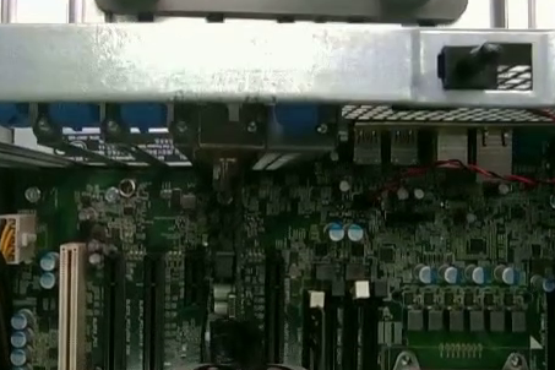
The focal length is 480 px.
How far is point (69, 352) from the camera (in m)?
0.239
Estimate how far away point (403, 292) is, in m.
0.245
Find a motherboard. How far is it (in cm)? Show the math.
Location: (338, 266)
Endpoints: (29, 264), (547, 300)
Apparent size = √((547 − 29)² + (300 − 264)²) = 519 px
True size ≈ 26.7 cm
Distance from the camera = focal length × true size ÷ apparent size = 480 × 26.7 ÷ 519 = 24.7 cm
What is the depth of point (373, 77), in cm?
10.0
